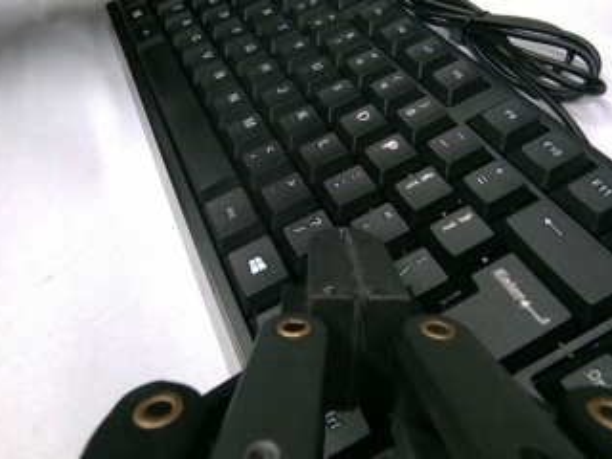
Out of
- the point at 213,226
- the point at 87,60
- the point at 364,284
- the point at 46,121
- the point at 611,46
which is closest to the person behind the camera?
the point at 364,284

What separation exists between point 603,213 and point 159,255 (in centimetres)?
14.6

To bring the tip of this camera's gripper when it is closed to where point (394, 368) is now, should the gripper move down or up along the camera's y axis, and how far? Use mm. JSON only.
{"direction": "down", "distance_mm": 18}

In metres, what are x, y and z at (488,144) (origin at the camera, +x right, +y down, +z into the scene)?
(0.063, -0.029, 0.143)

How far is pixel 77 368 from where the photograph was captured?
0.138 metres

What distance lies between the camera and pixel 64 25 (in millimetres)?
276

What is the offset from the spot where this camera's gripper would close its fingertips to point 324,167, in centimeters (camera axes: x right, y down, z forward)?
(-0.1, -2.8, 3.3)

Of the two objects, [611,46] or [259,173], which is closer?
[259,173]

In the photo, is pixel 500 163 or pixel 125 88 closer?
pixel 500 163

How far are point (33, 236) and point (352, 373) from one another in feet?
0.529

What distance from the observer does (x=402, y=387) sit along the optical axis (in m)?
0.071

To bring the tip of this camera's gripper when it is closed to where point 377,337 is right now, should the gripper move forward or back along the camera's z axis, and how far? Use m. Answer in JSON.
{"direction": "back", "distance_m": 0.038}

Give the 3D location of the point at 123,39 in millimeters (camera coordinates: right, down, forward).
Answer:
(-101, -106, 228)

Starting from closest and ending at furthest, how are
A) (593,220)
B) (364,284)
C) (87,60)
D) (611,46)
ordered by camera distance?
(364,284) < (593,220) < (611,46) < (87,60)

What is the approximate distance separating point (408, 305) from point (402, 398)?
0.016 metres

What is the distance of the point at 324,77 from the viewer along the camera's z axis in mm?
171

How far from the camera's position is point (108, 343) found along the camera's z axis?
0.464 feet

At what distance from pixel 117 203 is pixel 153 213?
0.020 meters

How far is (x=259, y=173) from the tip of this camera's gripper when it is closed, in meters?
0.051

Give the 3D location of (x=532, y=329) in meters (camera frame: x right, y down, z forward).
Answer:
(0.056, 0.025, 0.103)

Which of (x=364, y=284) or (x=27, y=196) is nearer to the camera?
(x=364, y=284)

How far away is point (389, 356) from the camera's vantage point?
76 millimetres

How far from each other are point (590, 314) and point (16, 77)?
1.017 feet

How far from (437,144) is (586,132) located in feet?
0.220

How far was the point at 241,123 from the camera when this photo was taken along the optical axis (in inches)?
6.51

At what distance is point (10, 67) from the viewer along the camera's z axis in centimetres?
25.8

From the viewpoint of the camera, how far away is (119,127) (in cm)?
20.7
